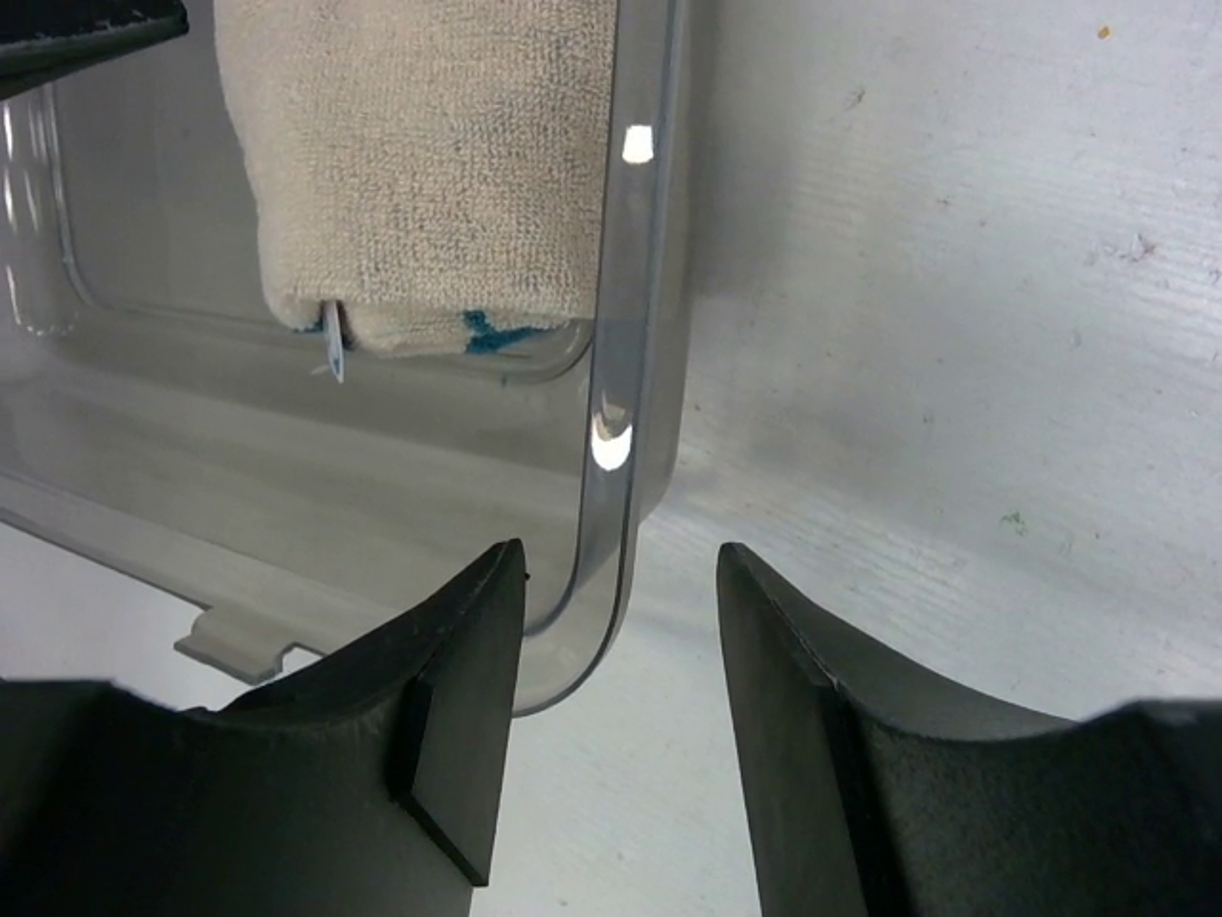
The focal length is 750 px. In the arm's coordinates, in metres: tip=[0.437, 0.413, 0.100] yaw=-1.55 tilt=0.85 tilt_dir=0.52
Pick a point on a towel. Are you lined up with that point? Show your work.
Towel: pixel (422, 138)
Going straight down, the gripper lands at: (626, 557)
Error right in the image ≈ -0.058 m
Error up in the image ≈ 0.090 m
Image right, in the arm's axes = (cos(yaw), sin(yaw)) = (cos(-1.55), sin(-1.55)) = (0.021, -1.000)
Image up, in the arm's axes = (-sin(yaw), cos(yaw)) = (1.000, 0.021)
Move = error right × image right + error up × image up = -0.058 × (0.021, -1.000) + 0.090 × (1.000, 0.021) = (0.089, 0.060) m
New position = tip + move = (0.437, 0.413) + (0.089, 0.060) = (0.526, 0.473) m
Length of the move = √(0.089² + 0.060²) = 0.107 m
Lined up (within 0.02 m)? 0.107 ≥ 0.02, so no
